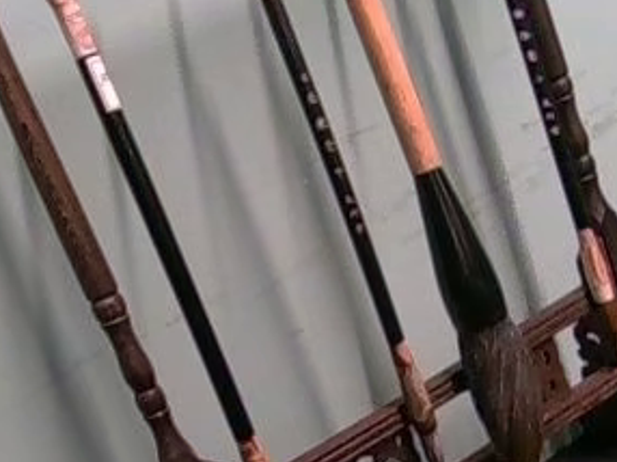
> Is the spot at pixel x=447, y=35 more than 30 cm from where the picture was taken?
yes
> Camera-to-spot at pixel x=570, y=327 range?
about 40.1 cm
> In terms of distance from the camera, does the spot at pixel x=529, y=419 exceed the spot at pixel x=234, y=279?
no
